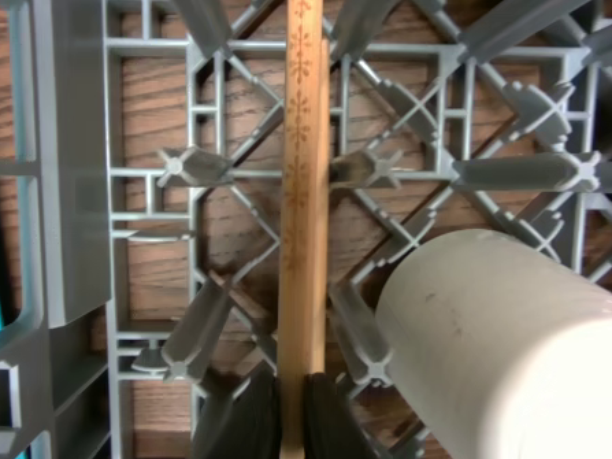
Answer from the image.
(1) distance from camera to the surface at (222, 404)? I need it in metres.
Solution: ~0.193 metres
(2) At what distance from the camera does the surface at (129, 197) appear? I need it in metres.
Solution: ~0.197 metres
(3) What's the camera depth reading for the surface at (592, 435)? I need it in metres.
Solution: ~0.095 metres
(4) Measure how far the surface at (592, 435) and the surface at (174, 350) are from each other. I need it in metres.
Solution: ~0.099 metres
